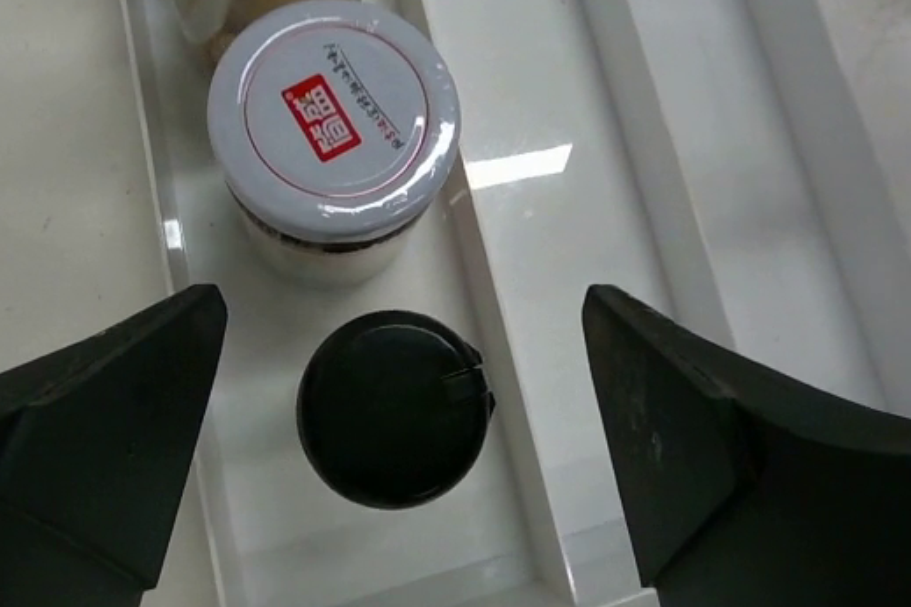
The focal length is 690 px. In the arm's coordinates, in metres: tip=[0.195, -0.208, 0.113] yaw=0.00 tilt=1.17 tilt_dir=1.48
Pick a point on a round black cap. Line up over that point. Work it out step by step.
Round black cap: at (394, 395)
Spot straight below the gripper: (400, 302)
Offset right in the picture ≈ -0.002 m
Offset up in the picture ≈ -0.020 m
Picture right, in the arm's axes = (cos(yaw), sin(yaw)) = (cos(0.00), sin(0.00)) = (1.000, 0.000)
Picture up, in the arm's axes = (-sin(yaw), cos(yaw)) = (0.000, 1.000)
Move = offset right × picture right + offset up × picture up = -0.002 × (1.000, 0.000) + (-0.020) × (0.000, 1.000) = (-0.002, -0.020) m
Target = tip + move = (0.195, -0.208) + (-0.002, -0.020) = (0.193, -0.228) m
Distance to move = √((-0.002)² + (-0.020)²) = 0.02010 m
Lined up before moving (within 0.02 m)? 0.02010 ≥ 0.02, so no
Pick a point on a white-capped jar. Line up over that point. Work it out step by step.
White-capped jar: at (332, 97)
Spot straight below the gripper: (400, 302)
Offset right in the picture ≈ -0.016 m
Offset up in the picture ≈ 0.050 m
Picture right, in the arm's axes = (cos(yaw), sin(yaw)) = (cos(0.00), sin(0.00)) = (1.000, 0.000)
Picture up, in the arm's axes = (-sin(yaw), cos(yaw)) = (0.000, 1.000)
Move = offset right × picture right + offset up × picture up = -0.016 × (1.000, 0.000) + 0.050 × (0.000, 1.000) = (-0.016, 0.050) m
Target = tip + move = (0.195, -0.208) + (-0.016, 0.050) = (0.179, -0.158) m
Distance to move = √((-0.016)² + 0.050²) = 0.052 m
Lined up before moving (within 0.02 m)? 0.052 ≥ 0.02, so no
